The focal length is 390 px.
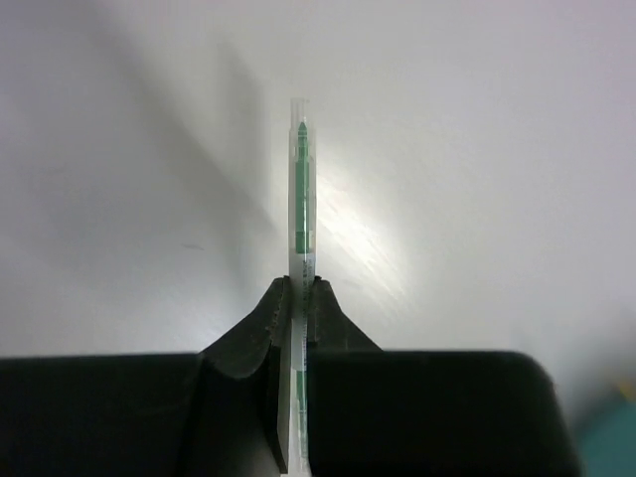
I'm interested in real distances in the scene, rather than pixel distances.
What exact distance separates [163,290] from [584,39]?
24.9cm

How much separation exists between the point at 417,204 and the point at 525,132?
7.1cm

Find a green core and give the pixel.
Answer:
(301, 199)

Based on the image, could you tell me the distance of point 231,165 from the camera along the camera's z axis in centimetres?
17.7

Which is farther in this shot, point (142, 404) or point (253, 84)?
point (253, 84)

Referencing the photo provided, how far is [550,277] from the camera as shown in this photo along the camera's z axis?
0.796 ft

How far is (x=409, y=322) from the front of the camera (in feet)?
0.743

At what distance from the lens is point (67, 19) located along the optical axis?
5.77 inches

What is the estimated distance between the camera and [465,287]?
0.751ft

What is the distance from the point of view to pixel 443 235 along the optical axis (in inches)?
8.45

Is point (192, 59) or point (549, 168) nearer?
point (192, 59)

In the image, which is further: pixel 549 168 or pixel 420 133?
pixel 549 168

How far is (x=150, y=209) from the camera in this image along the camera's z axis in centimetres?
17.4

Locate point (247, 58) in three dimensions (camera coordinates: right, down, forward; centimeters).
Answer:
(-3.2, -7.7, 16.5)

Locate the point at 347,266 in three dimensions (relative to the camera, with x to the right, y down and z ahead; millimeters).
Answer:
(13, 15, 206)

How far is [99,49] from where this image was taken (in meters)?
0.152

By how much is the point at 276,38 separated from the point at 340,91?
0.117 ft

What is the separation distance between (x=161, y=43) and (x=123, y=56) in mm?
16
